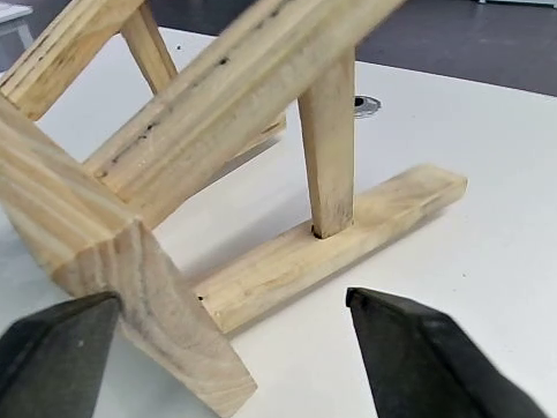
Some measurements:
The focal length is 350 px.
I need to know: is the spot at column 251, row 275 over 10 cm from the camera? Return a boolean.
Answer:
true
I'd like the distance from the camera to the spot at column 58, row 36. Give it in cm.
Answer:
25.3 cm from the camera.
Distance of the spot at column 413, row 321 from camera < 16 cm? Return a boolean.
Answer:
true
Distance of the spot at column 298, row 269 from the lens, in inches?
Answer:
Approximately 8.3 in.
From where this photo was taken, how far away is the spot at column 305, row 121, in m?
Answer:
Depth: 0.188 m.
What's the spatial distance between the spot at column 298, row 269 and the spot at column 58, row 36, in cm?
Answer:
Roughly 23.4 cm in a straight line.
